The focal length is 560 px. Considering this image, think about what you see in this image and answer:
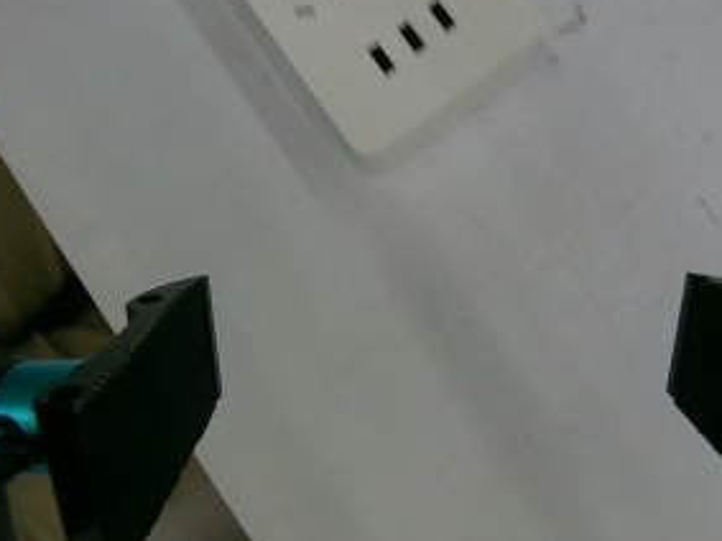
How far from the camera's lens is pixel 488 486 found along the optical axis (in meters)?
0.228

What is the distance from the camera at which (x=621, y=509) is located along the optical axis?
0.722 feet

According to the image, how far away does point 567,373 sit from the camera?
22.6 centimetres

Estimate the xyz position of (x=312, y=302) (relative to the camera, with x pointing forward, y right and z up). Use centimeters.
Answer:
(24.3, -2.1, -1.4)

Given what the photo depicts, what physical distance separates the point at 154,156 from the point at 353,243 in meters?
0.101

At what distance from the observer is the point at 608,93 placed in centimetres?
23.0

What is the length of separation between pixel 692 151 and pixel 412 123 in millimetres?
119

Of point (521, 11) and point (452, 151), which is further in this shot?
point (452, 151)

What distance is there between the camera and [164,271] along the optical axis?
0.254 metres

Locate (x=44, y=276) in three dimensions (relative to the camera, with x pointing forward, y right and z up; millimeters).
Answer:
(438, -244, -5)

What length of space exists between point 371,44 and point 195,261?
12.0cm

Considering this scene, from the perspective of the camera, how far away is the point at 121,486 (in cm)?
6.9

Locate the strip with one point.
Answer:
(394,42)

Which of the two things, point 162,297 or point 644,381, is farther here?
point 644,381

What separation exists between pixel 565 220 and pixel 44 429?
210 millimetres

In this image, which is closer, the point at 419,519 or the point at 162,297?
the point at 162,297

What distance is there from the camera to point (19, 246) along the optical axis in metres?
0.424

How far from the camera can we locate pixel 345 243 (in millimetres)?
243
